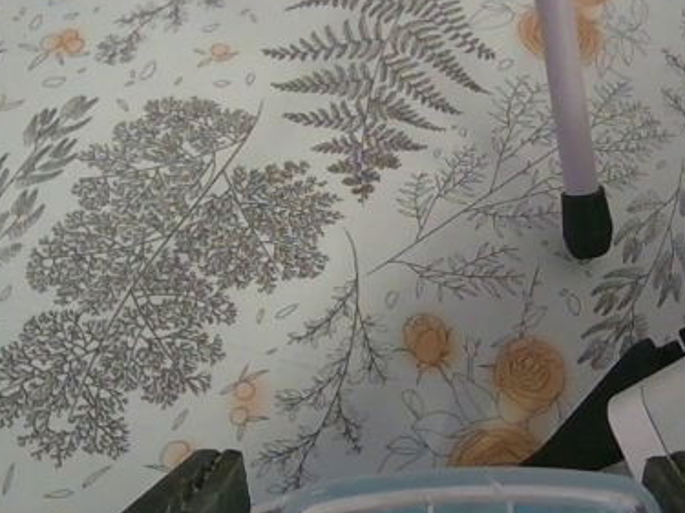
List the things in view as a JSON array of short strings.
["light surface with a botanical print", "pale pinkish rod with a black tip", "pale blue rounded object", "black parts at the bottom edge", "white piece at the lower right"]
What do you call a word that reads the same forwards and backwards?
A palindrome
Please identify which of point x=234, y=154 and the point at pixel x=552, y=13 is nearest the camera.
point at pixel x=552, y=13
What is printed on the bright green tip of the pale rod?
The tip is black, not green, and no print is visible on it.
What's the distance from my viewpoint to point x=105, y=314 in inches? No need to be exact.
12
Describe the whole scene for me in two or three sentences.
A light surface printed with dark fern and leaf sprays and a few orange flowers fills most of the view. A pale pinkish rod with a black tip reaches in from the top right. Along the bottom edge are a pale blue rounded object, some black parts and a white piece at the right.
